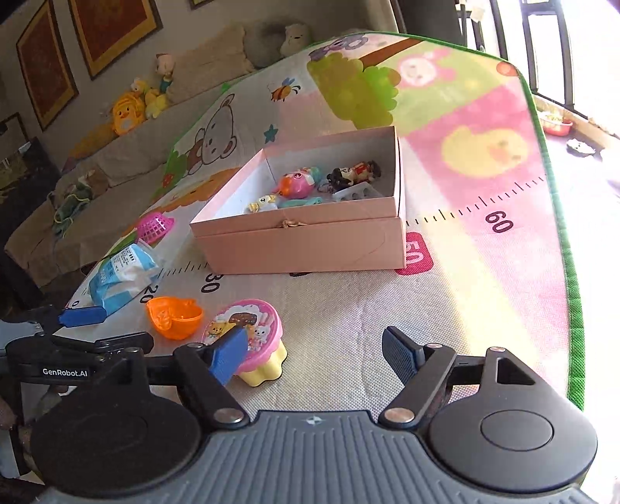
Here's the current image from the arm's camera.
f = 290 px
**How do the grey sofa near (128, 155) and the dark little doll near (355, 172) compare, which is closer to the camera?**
The dark little doll

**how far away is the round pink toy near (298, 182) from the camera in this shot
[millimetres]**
365 millimetres

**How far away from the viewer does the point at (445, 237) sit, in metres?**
0.258 metres

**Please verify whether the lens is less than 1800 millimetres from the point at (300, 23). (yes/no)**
Yes

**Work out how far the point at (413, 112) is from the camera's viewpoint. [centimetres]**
42.2 centimetres

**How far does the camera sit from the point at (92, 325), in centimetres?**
30.4 centimetres

